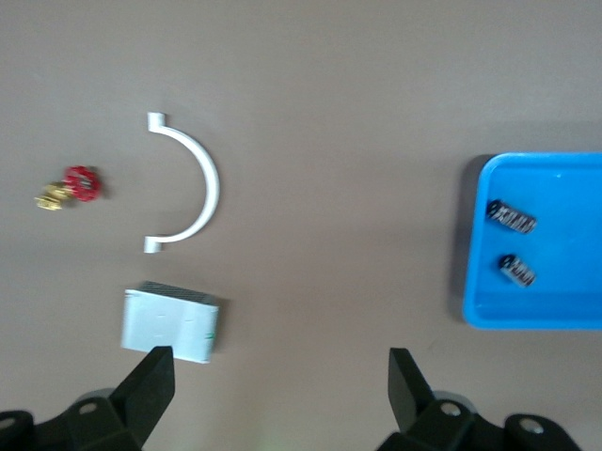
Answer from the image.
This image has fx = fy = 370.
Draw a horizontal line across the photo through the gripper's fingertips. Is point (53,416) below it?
Yes.

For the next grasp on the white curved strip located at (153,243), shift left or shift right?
Left, I think.

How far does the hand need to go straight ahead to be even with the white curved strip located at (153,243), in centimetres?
Roughly 36.2cm ahead of the tips.

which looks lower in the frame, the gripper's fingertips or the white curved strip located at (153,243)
The gripper's fingertips are lower in the frame.

